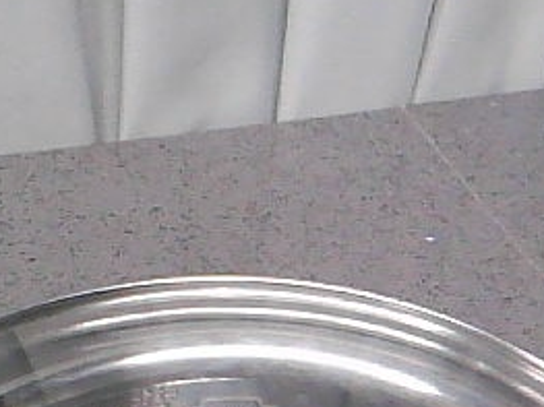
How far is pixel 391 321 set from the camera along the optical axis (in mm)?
273

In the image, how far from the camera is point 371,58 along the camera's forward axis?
2.015ft

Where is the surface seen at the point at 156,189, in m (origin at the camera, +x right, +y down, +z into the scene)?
(-0.062, -0.008, 0.552)

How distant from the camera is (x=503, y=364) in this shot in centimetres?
26.4

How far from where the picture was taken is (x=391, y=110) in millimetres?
640

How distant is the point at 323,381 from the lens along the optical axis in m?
0.272

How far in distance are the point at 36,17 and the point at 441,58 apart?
25.2 cm

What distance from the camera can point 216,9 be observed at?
56.0cm

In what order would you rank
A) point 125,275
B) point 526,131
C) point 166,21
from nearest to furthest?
point 125,275 < point 166,21 < point 526,131

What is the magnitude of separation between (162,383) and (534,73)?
1.566ft

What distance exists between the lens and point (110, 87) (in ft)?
1.851

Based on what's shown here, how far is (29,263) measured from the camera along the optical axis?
19.44 inches

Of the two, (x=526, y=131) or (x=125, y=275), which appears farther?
(x=526, y=131)

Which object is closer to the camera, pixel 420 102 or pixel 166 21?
pixel 166 21

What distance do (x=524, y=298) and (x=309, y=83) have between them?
19.1 cm

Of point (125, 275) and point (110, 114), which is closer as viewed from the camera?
point (125, 275)

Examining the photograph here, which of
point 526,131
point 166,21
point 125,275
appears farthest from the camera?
point 526,131

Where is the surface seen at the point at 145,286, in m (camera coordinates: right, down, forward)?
(-0.034, 0.023, 0.279)

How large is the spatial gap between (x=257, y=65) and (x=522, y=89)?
196 millimetres

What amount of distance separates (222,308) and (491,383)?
0.246ft

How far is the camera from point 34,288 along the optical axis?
479 millimetres

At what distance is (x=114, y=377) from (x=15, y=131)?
0.318 metres

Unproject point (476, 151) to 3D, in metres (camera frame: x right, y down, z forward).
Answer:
(0.124, -0.031, 0.611)
